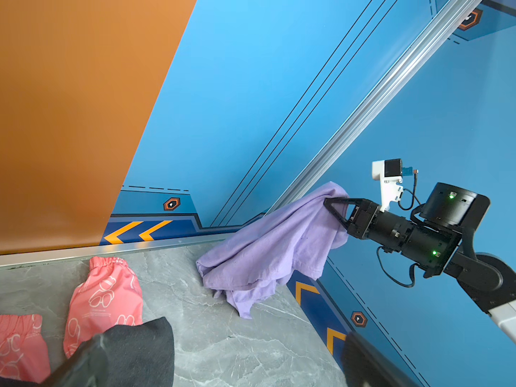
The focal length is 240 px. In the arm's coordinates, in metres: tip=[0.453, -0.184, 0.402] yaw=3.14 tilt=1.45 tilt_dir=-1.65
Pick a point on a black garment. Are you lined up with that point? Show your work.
Black garment: at (135, 356)
Going straight down, the gripper lands: below the image
Error right in the image: about 0.012 m
Error up in the image: about 0.086 m
Image right, in the arm's axes = (cos(yaw), sin(yaw)) = (cos(3.14), sin(3.14)) = (-1.000, 0.002)
Image up, in the arm's axes = (-sin(yaw), cos(yaw)) = (-0.002, -1.000)
Move = error right * image right + error up * image up = 0.012 * (-1.000, 0.002) + 0.086 * (-0.002, -1.000) = (-0.012, -0.086) m
Goal = tip + move = (0.453, -0.184) + (-0.012, -0.086) = (0.441, -0.270) m
Distance to move = sqrt((-0.012)^2 + (-0.086)^2) = 0.087 m
Lined up (within 0.02 m)? 0.087 >= 0.02, so no
